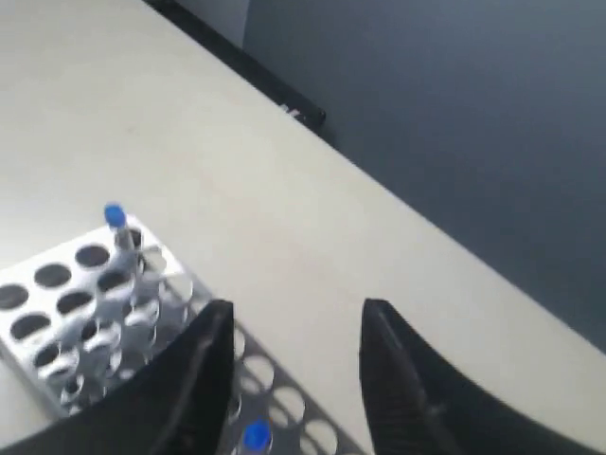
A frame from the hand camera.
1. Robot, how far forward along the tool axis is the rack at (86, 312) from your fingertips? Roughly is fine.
15 centimeters in the pointing direction.
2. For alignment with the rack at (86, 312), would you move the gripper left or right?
Looks like left.
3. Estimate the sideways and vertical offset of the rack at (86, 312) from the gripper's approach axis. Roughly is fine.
Go 13 centimeters to the left and 9 centimeters down.
